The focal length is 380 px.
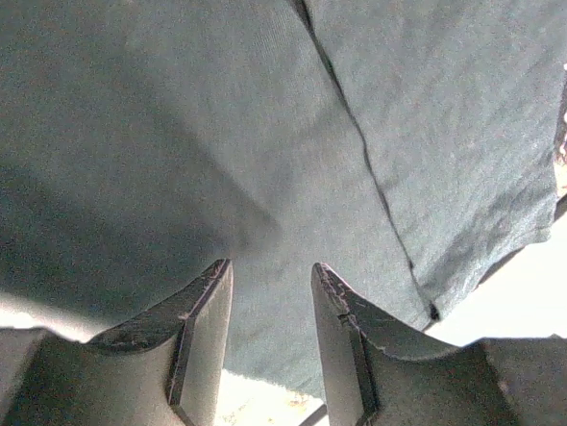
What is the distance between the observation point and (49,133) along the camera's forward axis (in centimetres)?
9.7

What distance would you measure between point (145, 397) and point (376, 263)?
0.187m

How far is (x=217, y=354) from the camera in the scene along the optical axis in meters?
0.115

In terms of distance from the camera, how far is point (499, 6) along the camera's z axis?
155 mm

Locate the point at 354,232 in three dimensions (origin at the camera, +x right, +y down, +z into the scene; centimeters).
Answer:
(3.6, 1.0, 19.5)

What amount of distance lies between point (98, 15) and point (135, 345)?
3.02 inches

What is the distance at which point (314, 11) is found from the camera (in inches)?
4.56

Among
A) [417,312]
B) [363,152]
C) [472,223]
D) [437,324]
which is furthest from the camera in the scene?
[437,324]

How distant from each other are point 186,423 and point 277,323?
13.4cm

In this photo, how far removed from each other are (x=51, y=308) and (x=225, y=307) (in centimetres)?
6.1

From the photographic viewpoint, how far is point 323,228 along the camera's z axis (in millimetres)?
180

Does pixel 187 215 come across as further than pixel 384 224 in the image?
No

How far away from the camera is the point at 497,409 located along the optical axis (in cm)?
3.2

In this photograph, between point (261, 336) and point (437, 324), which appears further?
point (437, 324)

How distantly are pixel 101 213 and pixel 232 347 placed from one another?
114 millimetres

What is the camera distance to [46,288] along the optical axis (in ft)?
0.400

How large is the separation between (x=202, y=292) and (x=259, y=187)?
0.053m

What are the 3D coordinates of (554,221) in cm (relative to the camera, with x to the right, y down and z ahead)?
(24.7, 0.8, 34.3)

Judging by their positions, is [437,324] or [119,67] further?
[437,324]

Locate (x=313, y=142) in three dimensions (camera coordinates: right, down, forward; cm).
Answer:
(1.2, -2.7, 14.6)

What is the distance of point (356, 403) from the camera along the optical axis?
0.067 m

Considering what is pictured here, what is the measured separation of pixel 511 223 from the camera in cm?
29.7

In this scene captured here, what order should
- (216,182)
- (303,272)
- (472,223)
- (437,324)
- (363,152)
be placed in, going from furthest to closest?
(437,324)
(472,223)
(303,272)
(363,152)
(216,182)
